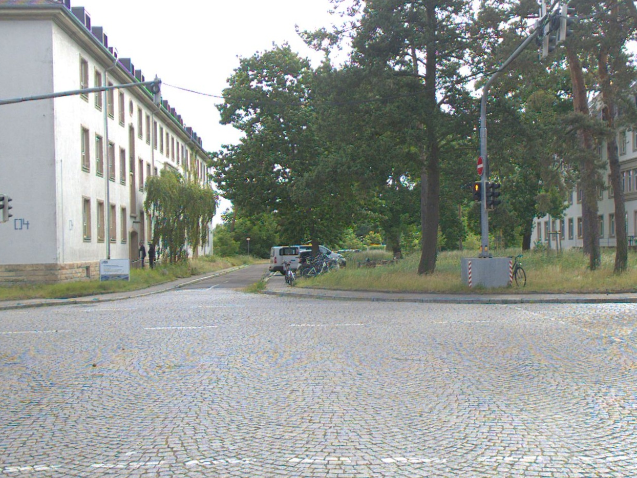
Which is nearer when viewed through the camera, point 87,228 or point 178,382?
point 178,382

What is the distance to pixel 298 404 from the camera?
8172 millimetres

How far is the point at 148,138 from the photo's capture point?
61506 mm

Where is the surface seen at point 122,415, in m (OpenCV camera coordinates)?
(-1.87, 1.61, 7.93)

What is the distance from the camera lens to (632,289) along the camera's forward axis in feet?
81.7

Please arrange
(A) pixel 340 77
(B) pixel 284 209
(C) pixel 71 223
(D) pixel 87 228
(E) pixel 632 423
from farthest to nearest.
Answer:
(B) pixel 284 209, (D) pixel 87 228, (C) pixel 71 223, (A) pixel 340 77, (E) pixel 632 423

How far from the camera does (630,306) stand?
1964 centimetres

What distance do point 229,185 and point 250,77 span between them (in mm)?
6605

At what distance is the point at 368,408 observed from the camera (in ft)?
26.0

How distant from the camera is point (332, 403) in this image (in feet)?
27.0

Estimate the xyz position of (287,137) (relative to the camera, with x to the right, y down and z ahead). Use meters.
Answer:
(-1.64, -5.18, 44.07)

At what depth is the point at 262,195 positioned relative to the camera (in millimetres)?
46111

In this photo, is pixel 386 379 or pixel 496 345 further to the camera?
pixel 496 345

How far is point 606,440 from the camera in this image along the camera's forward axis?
6.54 m

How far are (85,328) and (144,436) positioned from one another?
1088 cm

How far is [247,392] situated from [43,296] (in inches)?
891

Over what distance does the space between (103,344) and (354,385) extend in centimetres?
647

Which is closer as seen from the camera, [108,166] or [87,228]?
[87,228]

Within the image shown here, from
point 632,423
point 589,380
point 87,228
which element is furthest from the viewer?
point 87,228

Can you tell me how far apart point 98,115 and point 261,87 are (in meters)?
9.08

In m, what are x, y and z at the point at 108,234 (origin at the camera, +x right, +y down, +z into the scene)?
(-11.92, -0.23, 47.43)

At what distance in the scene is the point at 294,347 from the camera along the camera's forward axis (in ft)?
43.0

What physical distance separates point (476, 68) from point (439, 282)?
870cm
